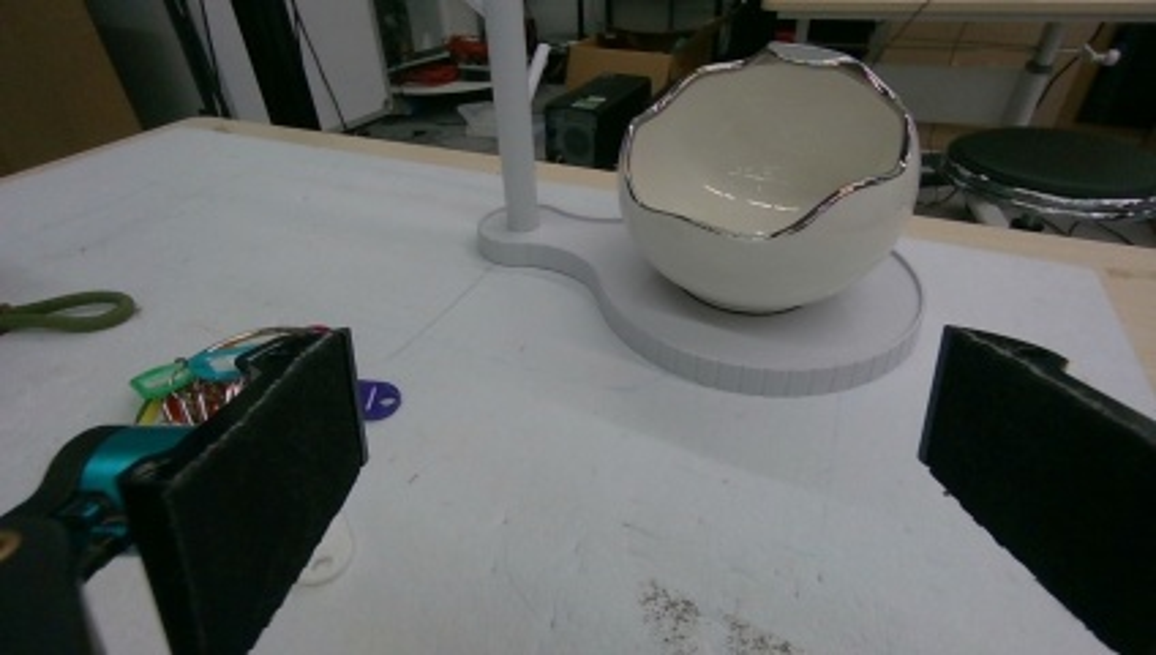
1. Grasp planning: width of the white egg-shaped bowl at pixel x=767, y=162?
124 mm.
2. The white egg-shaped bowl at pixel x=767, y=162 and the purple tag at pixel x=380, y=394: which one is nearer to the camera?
The purple tag.
